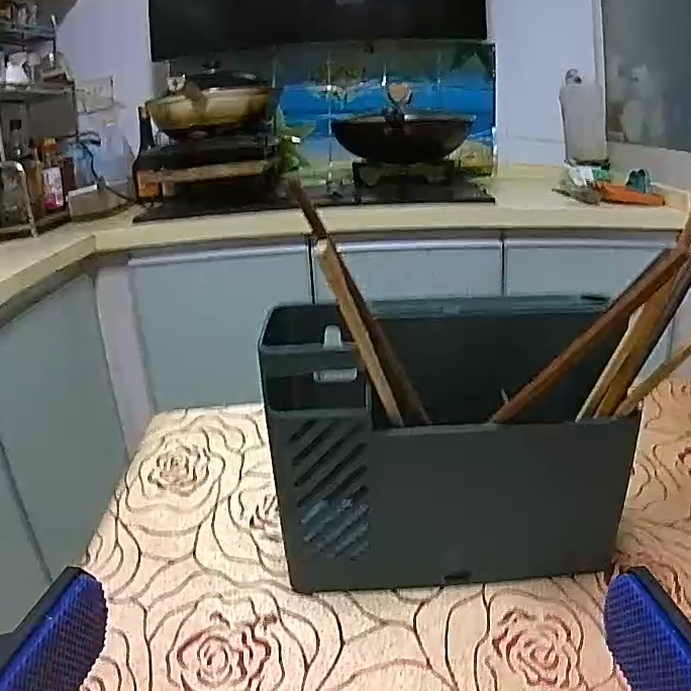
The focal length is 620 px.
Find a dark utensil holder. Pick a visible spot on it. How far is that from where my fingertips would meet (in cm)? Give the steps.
Where the fingertips would meet: pixel (348, 565), depth ≈ 13.1 cm
Dark utensil holder: pixel (382, 506), depth ≈ 34.5 cm
Forward = object depth - fingertip depth = 34.5 - 13.1 = 21.4 cm
Right of the fingertips ≈ 1.8 cm
Down from the fingertips ≈ 2.3 cm
Straight-line distance = sqrt(forward^2 + right^2 + down^2) = sqrt(21.4^2 + 1.8^2 + 2.3^2) = 21.6 cm
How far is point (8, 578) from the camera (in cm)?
81.4
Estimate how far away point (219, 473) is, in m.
0.513
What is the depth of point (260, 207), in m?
1.173
